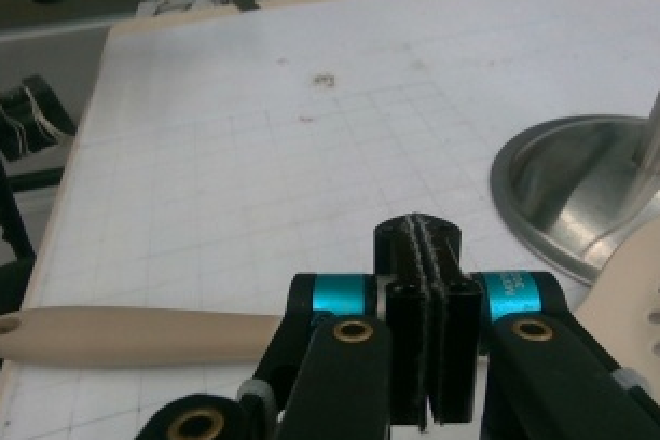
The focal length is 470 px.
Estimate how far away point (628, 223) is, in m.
0.21
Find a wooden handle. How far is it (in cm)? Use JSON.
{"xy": [74, 337], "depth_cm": 17.3}
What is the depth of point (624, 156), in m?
0.24
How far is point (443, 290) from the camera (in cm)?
7.3
